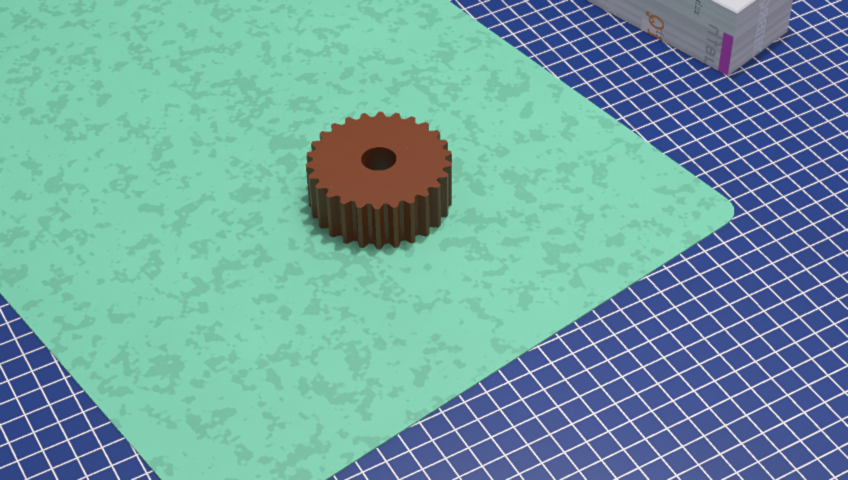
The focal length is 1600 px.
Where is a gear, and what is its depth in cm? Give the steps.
Location: (379, 180)
Edge pixels: (307, 180), (451, 180)
Size in pixels = 451 - 307 = 144 px
Actual size ≈ 5.9 cm
Distance = focal length · actual size / size in pixels = 1600 · 5.9 / 144 = 65.6 cm
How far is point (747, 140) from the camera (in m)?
0.707
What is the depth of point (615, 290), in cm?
64.2
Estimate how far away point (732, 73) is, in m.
0.741
